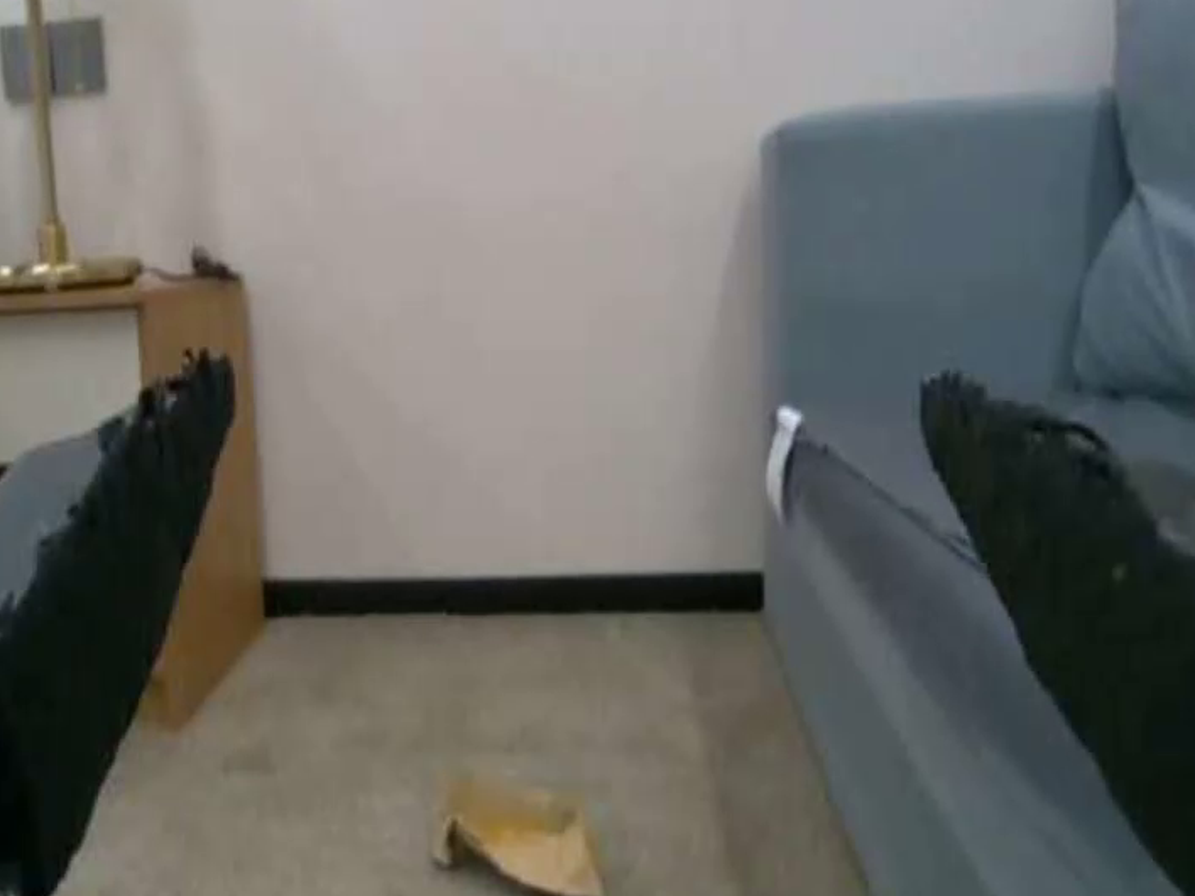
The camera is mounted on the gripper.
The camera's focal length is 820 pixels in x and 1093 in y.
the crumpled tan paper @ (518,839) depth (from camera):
80.1 cm
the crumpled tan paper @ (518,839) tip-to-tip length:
16.2 cm
